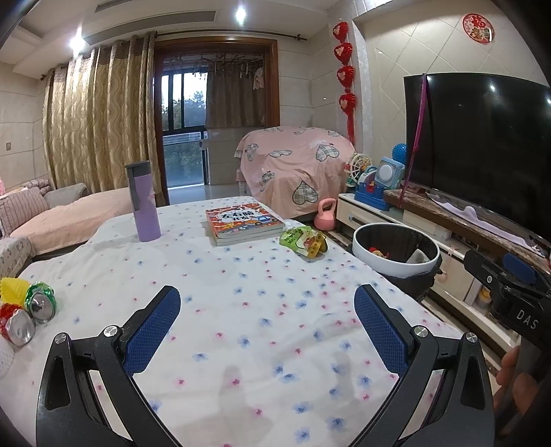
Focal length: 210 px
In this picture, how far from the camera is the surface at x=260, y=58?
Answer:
2.32 meters.
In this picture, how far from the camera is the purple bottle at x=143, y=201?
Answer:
0.44 meters.
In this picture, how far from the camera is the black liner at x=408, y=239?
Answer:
0.44 meters.
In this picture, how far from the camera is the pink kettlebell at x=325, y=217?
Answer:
1.67 meters.
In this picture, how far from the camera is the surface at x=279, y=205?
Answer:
1.59 meters.
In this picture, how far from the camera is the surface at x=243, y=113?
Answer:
3.38 meters.
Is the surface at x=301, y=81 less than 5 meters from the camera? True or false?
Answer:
True.
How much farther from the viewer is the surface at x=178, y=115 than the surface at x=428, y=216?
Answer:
2.39 meters.
